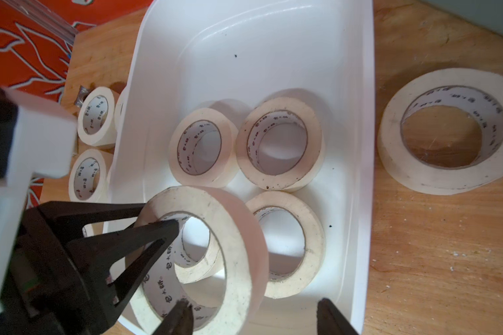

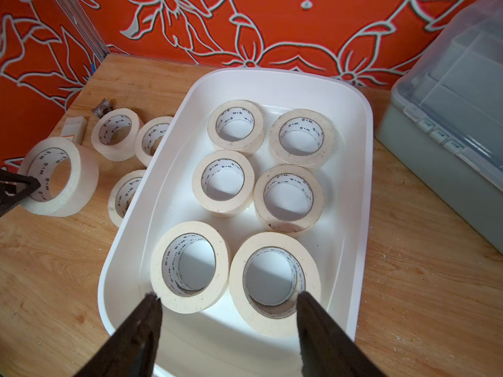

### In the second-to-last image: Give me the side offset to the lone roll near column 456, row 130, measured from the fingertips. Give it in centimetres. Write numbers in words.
right twenty-two centimetres

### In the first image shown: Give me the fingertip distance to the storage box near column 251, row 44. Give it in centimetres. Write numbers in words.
thirty-nine centimetres

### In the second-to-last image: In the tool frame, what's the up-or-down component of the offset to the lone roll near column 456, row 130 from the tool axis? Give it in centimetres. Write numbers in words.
up three centimetres

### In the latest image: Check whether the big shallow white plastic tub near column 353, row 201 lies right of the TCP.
yes

